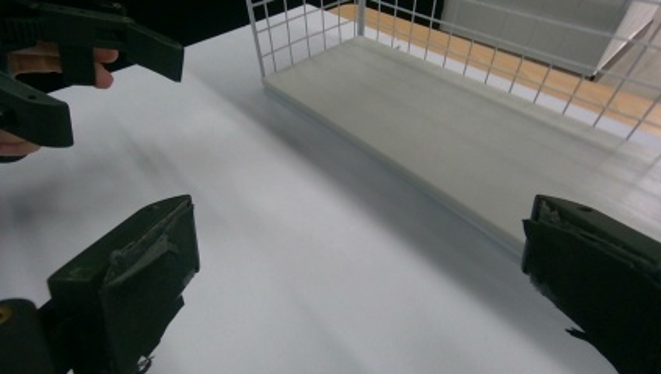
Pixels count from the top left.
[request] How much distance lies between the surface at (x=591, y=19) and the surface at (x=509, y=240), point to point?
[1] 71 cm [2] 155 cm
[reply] 2
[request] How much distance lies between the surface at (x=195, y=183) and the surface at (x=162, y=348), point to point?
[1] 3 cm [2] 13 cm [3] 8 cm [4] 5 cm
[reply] 2
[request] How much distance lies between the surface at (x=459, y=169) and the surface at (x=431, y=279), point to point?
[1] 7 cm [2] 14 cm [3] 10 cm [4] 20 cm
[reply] 3
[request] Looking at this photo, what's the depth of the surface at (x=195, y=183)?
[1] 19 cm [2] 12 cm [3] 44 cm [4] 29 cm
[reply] 4
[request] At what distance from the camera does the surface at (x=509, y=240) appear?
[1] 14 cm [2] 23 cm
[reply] 2
